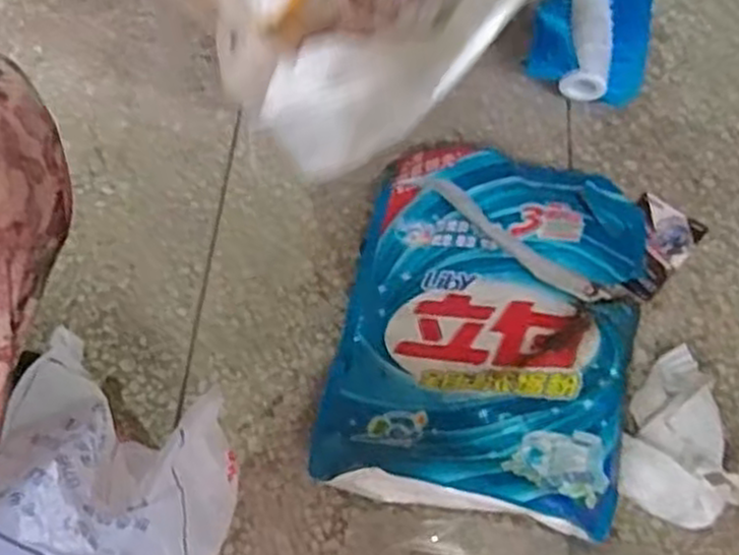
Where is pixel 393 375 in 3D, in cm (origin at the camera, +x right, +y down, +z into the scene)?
(1.9, 7.5, 59.3)

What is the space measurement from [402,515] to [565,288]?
0.721ft

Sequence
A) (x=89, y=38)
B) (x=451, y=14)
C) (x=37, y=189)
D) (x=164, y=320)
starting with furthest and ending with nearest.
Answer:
(x=89, y=38) > (x=164, y=320) > (x=451, y=14) > (x=37, y=189)

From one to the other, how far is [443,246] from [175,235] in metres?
0.23

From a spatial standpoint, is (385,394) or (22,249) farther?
(385,394)

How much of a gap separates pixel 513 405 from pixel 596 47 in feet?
1.02

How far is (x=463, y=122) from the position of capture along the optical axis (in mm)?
684

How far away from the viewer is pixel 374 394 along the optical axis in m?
0.58

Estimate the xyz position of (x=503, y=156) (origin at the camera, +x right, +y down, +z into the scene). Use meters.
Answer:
(0.110, -0.099, 0.651)

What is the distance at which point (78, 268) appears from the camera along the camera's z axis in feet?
2.11

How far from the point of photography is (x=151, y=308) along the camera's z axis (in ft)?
2.07

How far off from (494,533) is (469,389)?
0.10 m

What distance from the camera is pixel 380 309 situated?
61.8 cm

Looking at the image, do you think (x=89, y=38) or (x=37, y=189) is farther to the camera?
(x=89, y=38)

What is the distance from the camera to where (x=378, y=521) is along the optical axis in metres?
0.55

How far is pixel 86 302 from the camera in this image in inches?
24.97

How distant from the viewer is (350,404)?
1.907 ft

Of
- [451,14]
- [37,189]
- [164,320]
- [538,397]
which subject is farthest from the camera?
[164,320]

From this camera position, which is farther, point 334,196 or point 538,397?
point 334,196

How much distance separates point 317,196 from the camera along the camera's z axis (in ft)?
2.19

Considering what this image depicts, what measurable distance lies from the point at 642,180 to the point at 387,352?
0.858ft

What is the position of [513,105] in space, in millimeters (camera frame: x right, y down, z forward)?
(127, -151, 697)

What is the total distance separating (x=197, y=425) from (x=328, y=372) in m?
0.13
